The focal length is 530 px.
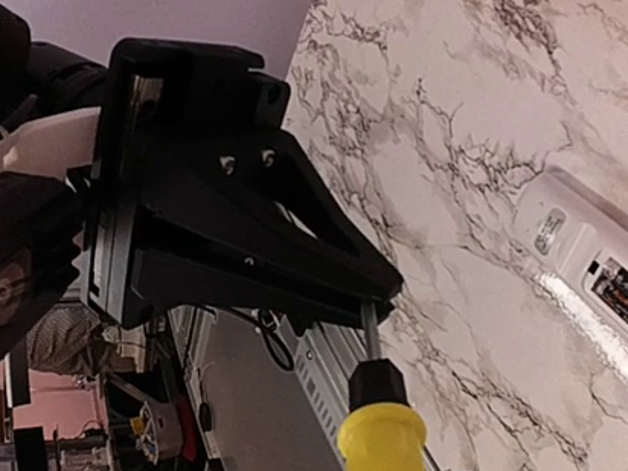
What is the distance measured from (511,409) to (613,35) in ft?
0.792

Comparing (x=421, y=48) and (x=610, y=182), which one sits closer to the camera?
(x=610, y=182)

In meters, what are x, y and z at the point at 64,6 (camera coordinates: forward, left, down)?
(0.542, 0.302, -0.271)

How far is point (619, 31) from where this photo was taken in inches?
9.65

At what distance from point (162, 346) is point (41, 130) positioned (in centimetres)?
141.6

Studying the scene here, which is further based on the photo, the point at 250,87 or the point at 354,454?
the point at 250,87

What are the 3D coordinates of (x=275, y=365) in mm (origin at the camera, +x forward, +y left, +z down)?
(650, 50, 163)

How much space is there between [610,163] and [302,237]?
20.2cm

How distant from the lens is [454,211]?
371 mm

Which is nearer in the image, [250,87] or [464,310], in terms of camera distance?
[250,87]

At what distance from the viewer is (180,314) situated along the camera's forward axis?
3.654 feet

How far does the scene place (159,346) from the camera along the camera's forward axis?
4.790 ft

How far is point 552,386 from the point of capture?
0.946 ft

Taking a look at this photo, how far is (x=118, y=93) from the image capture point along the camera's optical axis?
0.152 meters

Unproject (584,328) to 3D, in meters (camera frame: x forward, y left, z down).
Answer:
(0.270, -0.154, 0.054)

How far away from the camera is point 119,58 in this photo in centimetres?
14.7

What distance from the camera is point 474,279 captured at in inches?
13.87

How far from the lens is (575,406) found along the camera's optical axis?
0.272m

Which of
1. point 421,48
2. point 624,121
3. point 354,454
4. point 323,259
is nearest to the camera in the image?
point 354,454

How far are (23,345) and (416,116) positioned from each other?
970 millimetres

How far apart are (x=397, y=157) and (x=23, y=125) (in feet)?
1.107

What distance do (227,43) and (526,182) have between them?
46.7cm

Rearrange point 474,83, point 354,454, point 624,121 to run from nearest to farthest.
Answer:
point 354,454 < point 624,121 < point 474,83
